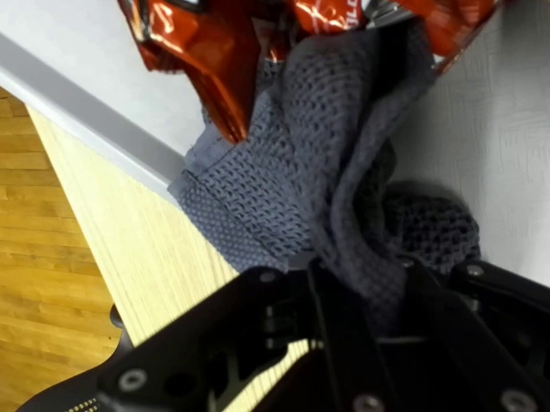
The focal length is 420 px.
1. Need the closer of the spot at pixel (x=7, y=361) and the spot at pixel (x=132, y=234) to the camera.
spot at pixel (x=132, y=234)
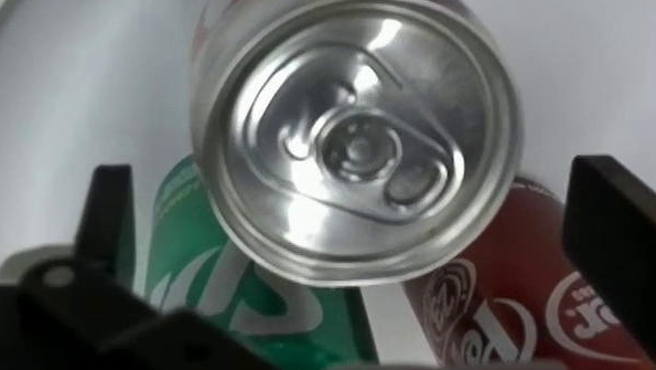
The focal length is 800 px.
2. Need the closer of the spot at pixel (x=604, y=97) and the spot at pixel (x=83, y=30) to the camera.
spot at pixel (x=83, y=30)
